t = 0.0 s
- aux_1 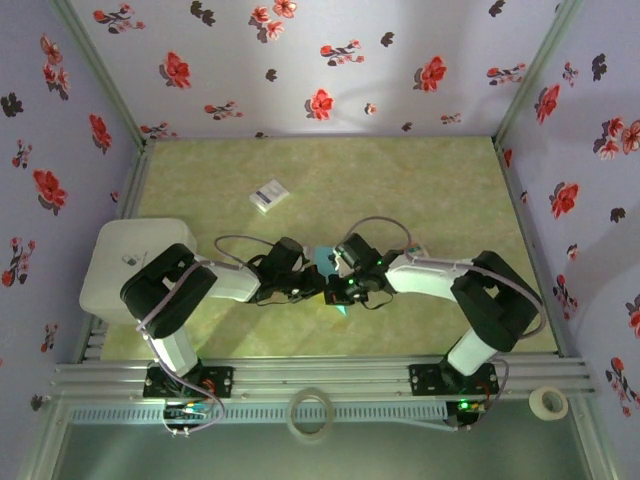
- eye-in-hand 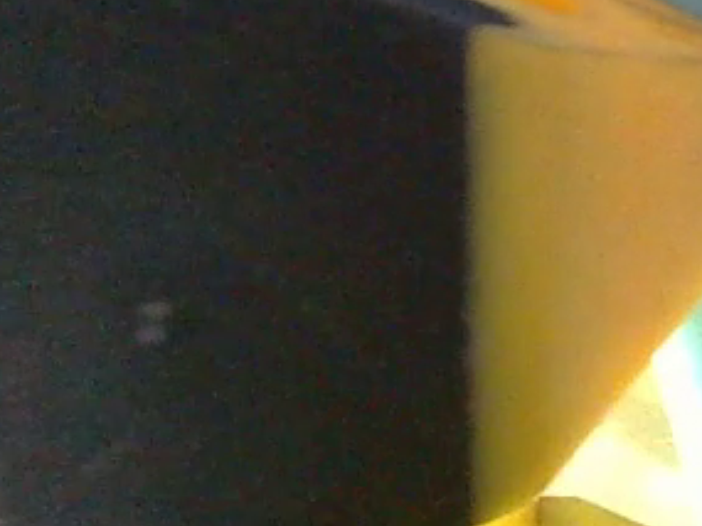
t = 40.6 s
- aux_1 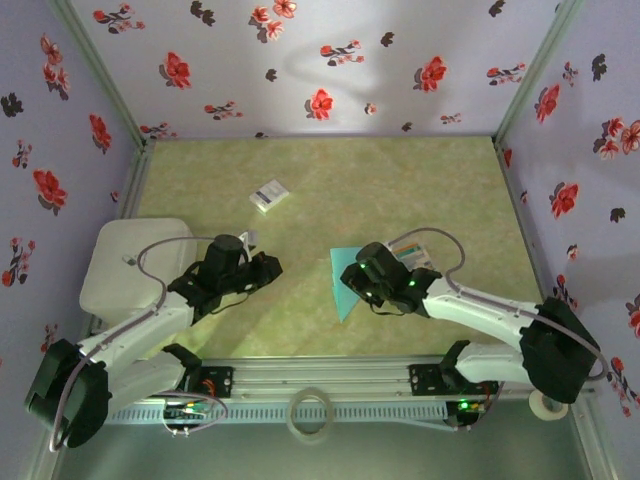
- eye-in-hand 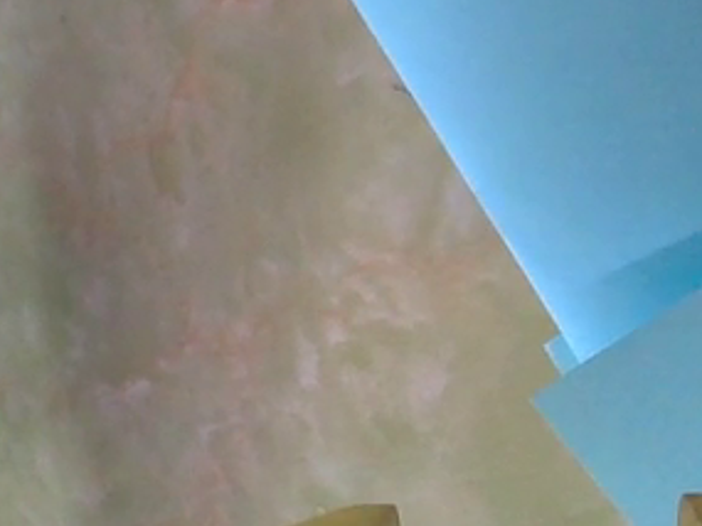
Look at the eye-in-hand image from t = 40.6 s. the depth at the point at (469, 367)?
Around 7.8 inches.
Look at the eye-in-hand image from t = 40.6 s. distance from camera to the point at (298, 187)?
Around 8.7 inches.
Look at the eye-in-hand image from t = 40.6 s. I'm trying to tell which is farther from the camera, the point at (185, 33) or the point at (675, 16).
The point at (185, 33).
